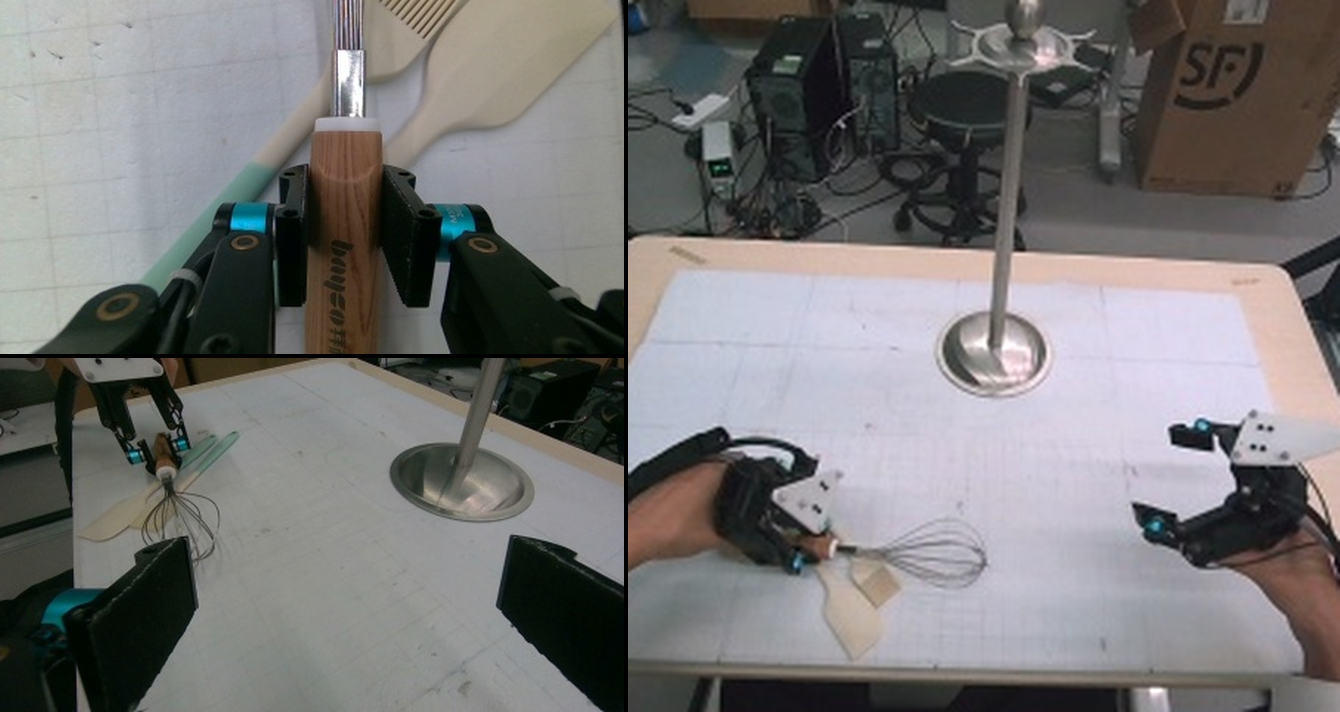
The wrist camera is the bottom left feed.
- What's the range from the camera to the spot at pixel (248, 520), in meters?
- 0.313 m.
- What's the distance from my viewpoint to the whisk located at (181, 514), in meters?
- Around 0.325 m.
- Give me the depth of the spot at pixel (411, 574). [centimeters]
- Approximately 25.7 cm.
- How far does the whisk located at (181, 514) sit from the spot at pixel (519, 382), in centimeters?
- The distance is about 159.0 cm.
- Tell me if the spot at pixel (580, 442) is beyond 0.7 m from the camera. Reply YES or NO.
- YES
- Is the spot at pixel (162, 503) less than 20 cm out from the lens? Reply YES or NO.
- NO
